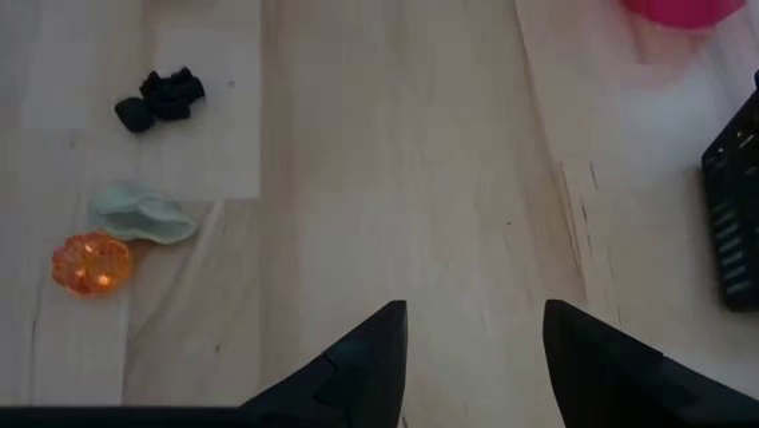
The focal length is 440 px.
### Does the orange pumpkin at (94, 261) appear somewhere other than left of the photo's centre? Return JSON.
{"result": "no"}

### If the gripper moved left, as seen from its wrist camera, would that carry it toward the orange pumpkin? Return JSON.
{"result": "yes"}

